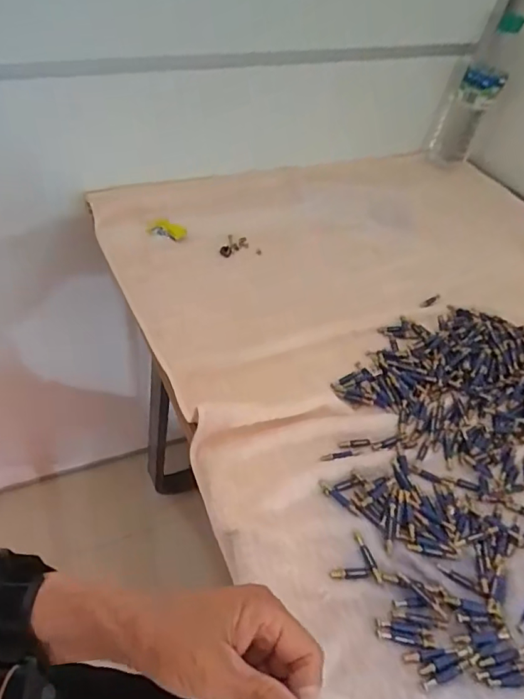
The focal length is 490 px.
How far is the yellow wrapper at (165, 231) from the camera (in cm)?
67.1
